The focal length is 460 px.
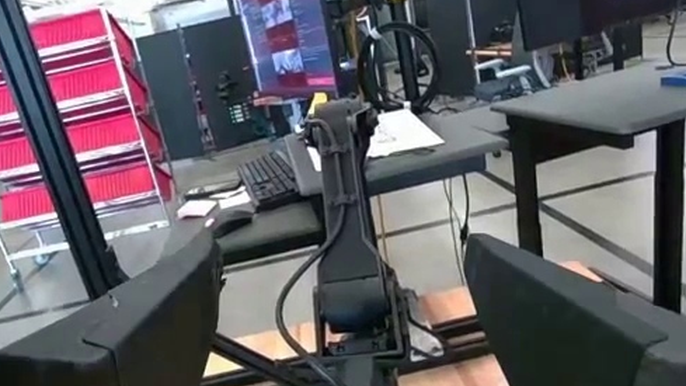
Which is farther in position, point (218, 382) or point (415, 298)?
point (415, 298)

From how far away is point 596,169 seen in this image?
317.3 centimetres

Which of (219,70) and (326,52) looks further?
(219,70)

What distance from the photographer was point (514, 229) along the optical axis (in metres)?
2.687

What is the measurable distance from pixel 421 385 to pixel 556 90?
991 millimetres

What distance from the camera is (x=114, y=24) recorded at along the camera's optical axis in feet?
9.639

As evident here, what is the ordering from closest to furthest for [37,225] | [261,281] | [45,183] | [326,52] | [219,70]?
[45,183]
[326,52]
[261,281]
[37,225]
[219,70]

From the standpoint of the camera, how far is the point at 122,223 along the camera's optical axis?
3.119 m

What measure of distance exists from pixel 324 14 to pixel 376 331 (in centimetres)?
86.4

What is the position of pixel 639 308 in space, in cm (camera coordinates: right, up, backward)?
(4.4, -1.7, -7.2)

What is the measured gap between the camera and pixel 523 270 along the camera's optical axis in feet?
0.285

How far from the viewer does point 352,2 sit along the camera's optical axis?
4.295 ft

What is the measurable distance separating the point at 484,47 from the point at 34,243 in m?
4.466

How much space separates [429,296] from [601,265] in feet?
5.423

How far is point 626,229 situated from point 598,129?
1722mm

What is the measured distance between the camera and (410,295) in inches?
32.46

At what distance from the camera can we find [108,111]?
2.932 metres

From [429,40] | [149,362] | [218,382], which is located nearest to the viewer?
[149,362]

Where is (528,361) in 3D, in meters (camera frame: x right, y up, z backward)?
(0.034, -0.031, -0.087)

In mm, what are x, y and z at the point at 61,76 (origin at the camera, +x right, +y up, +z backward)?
(-1876, 774, -2836)

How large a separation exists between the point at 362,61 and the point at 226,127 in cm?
340.6

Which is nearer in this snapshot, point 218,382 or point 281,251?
point 218,382

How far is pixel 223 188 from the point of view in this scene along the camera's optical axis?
1282mm
